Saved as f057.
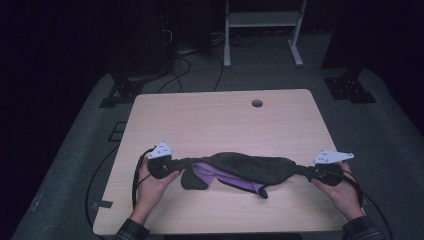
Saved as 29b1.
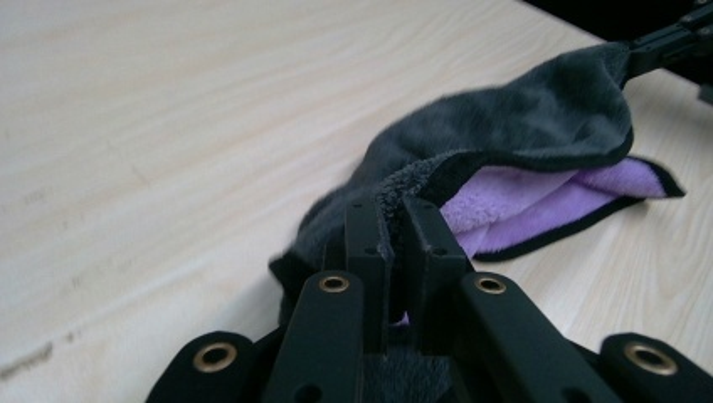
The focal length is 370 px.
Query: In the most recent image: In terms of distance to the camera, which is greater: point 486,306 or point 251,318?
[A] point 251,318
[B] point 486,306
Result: [A] point 251,318
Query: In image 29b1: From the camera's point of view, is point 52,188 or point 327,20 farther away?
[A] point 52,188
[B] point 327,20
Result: [B] point 327,20
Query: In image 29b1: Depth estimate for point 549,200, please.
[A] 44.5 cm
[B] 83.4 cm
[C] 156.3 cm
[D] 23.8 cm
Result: [D] 23.8 cm
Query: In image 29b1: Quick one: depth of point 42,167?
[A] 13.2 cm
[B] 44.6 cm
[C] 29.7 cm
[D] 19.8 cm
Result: [D] 19.8 cm
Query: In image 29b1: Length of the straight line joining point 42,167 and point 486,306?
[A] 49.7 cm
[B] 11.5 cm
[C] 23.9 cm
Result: [C] 23.9 cm
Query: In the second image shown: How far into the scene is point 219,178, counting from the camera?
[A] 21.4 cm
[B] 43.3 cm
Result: [A] 21.4 cm
